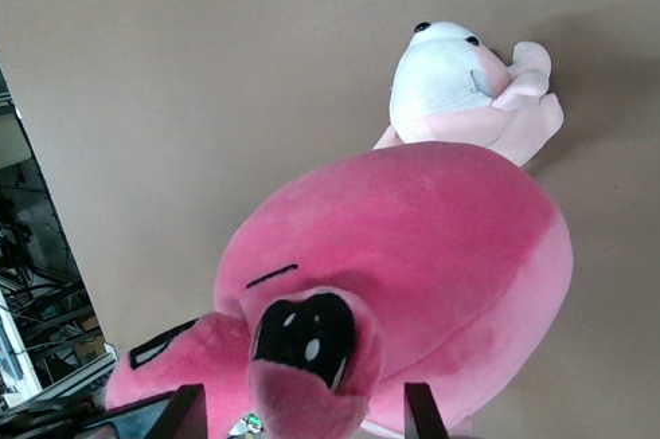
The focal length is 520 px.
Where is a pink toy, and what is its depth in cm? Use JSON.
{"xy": [398, 266], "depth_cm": 20.3}
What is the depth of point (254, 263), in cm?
23.0
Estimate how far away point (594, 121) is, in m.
0.497
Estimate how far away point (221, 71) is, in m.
0.802
